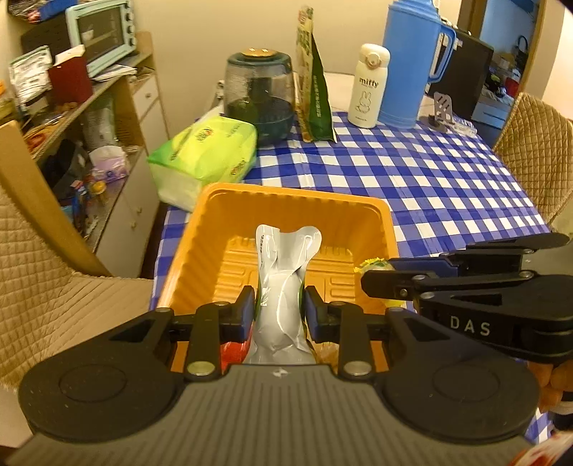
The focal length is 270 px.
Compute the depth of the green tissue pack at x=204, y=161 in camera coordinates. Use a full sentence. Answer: The camera sees the green tissue pack at x=204, y=161 at a depth of 12.3 inches.
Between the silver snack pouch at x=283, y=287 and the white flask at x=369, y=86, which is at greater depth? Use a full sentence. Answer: Given the silver snack pouch at x=283, y=287 and the white flask at x=369, y=86, the farther one from the lens is the white flask.
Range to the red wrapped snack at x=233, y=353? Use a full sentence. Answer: Along the camera's viewing axis, the red wrapped snack at x=233, y=353 is 8.5 inches out.
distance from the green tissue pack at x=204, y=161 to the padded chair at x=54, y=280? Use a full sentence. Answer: Measured point to point, the green tissue pack at x=204, y=161 and the padded chair at x=54, y=280 are 25.1 inches apart.
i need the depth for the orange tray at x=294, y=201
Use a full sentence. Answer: The z-distance from the camera to the orange tray at x=294, y=201 is 11.7 inches.
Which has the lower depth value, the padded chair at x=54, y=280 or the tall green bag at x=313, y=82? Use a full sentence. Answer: Comparing the padded chair at x=54, y=280 with the tall green bag at x=313, y=82, the nearer to the camera is the tall green bag.
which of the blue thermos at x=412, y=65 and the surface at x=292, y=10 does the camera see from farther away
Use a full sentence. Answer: Measured from the camera, the farther of the blue thermos at x=412, y=65 and the surface at x=292, y=10 is the surface at x=292, y=10.
